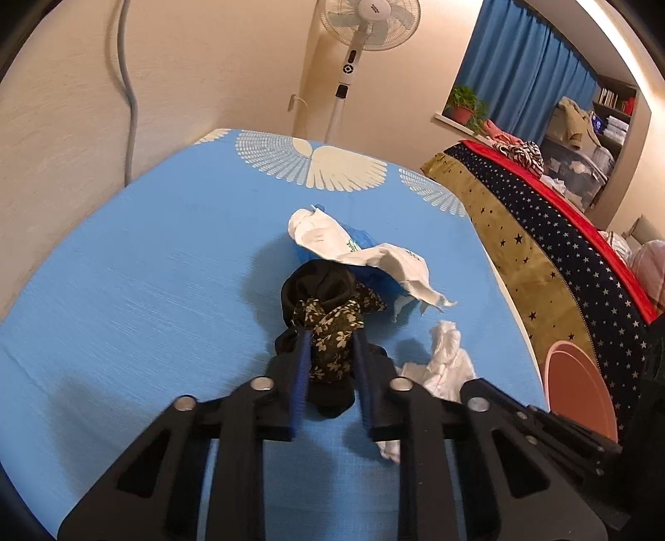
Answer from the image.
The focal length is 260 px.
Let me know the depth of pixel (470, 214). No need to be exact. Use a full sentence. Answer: The distance between the lens and pixel (470, 214) is 71 cm.
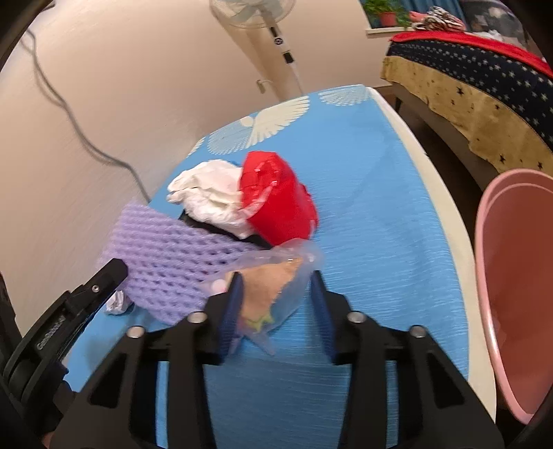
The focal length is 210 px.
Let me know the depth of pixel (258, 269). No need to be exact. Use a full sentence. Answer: The distance between the lens and pixel (258, 269) is 12 cm.
